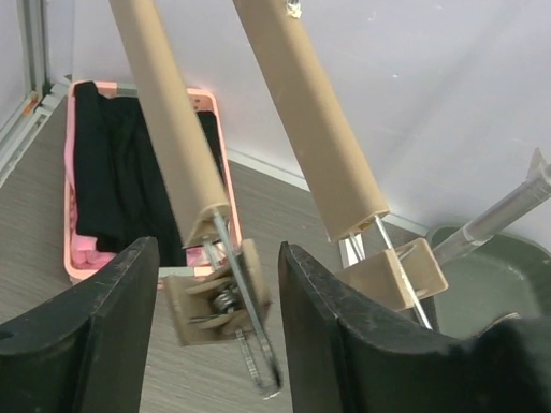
quick check: the spot at (315, 117) or the spot at (1, 269) closer to cam?
A: the spot at (315, 117) B: the spot at (1, 269)
Answer: A: the spot at (315, 117)
camera to the spot at (540, 257) distance pls
A: 0.373 m B: 0.811 m
Answer: B: 0.811 m
Between the spot at (540, 257) and the spot at (344, 308), how far is it?
A: 0.834 m B: 1.180 m C: 1.670 m
Answer: A: 0.834 m
Depth comparison between the spot at (344, 308) and the spot at (191, 26): which is farther?
A: the spot at (344, 308) B: the spot at (191, 26)
Answer: B: the spot at (191, 26)
Say the depth of the spot at (226, 99).
A: 0.696 m B: 2.078 m C: 1.203 m
Answer: A: 0.696 m
Estimate depth: the spot at (155, 359).
A: 1.122 m B: 0.552 m C: 2.280 m
Answer: B: 0.552 m
